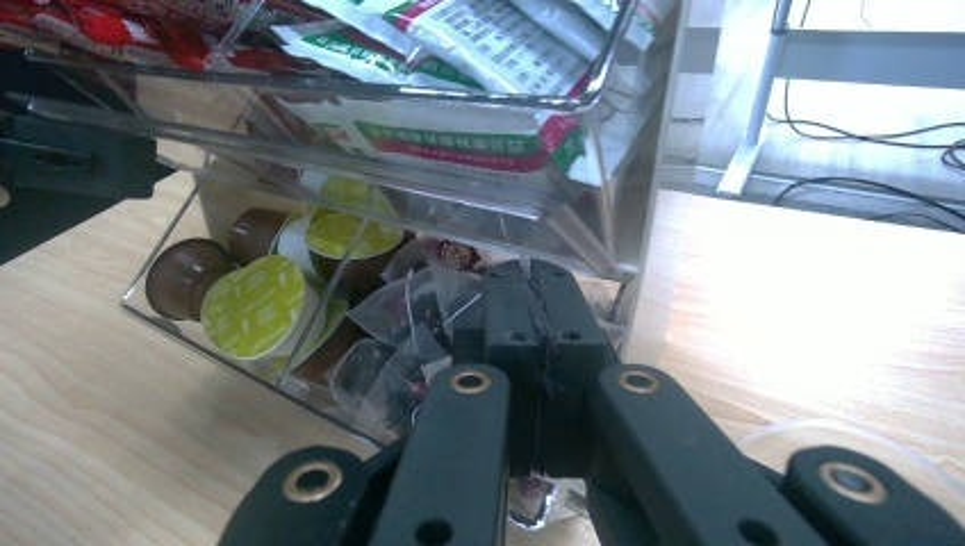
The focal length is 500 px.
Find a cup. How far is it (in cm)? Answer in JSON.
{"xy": [253, 233], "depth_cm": 29.7}
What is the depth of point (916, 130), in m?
1.665
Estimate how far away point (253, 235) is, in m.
0.296
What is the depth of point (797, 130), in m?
1.788
